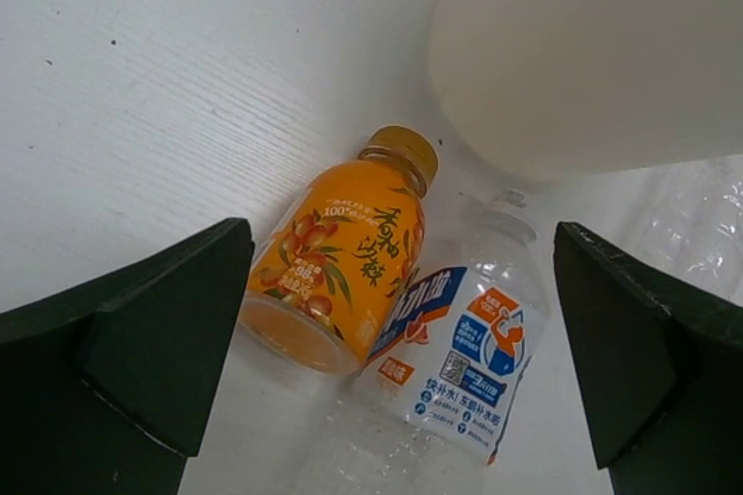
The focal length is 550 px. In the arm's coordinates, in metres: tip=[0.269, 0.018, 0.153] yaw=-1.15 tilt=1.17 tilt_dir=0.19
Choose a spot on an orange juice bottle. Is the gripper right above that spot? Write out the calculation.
Orange juice bottle: at (328, 277)
Where the gripper would land: (314, 252)
Error right in the picture ≈ 0.006 m
Error up in the picture ≈ -0.009 m
Picture right, in the arm's axes = (cos(yaw), sin(yaw)) = (cos(-1.15), sin(-1.15)) = (0.408, -0.913)
Picture up, in the arm's axes = (-sin(yaw), cos(yaw)) = (0.913, 0.408)
Move = error right × picture right + error up × picture up = 0.006 × (0.408, -0.913) + (-0.009) × (0.913, 0.408) = (-0.006, -0.009) m
Goal = tip + move = (0.269, 0.018) + (-0.006, -0.009) = (0.263, 0.009) m
Distance to move = √((-0.006)² + (-0.009)²) = 0.011 m
Lined up (within 0.02 m)? 0.011 < 0.02, so yes
